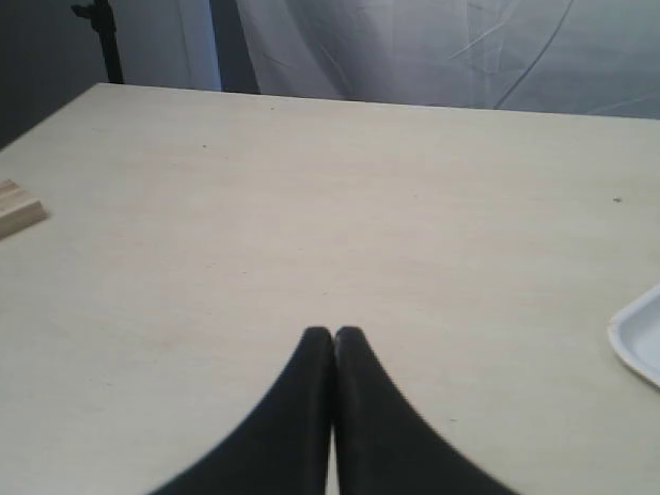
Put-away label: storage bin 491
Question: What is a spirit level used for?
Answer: It is used to check whether a surface is level or upright.

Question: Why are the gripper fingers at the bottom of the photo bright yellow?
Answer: They aren't yellow; the gripper fingers are black.

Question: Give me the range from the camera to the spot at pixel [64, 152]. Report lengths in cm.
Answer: 53.7

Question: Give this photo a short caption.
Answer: Gripper above a mostly bare table

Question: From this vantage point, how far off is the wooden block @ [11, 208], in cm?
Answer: 42.1

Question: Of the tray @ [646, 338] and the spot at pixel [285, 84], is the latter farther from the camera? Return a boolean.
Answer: True

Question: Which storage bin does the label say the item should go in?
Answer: Bin 491

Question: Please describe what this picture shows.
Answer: A dark two-fingered gripper points over a pale, mostly empty table, with a piece of wood at the left edge, part of a white dish or tray at the right edge, and a greyish sheet behind.

